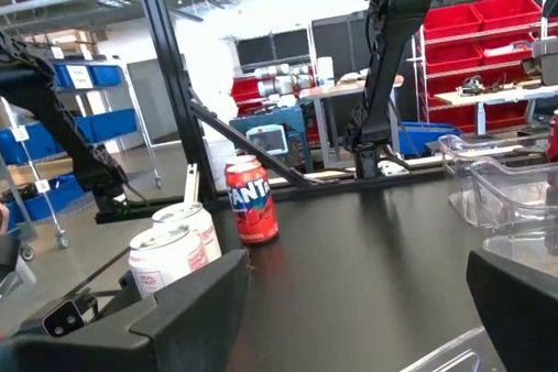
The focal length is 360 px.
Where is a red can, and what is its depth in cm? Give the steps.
Pixel: (248, 176)
Endpoints: (243, 164), (260, 242)
Apparent size = √((260 − 243)² + (242 − 164)²) = 80 px
Real size ≈ 12.6 cm
Depth = focal length × real size ÷ apparent size = 360 × 12.6 ÷ 80 = 56.7 cm
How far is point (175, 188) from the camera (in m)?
3.32
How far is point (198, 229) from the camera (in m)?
0.38
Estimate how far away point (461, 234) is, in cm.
50.1
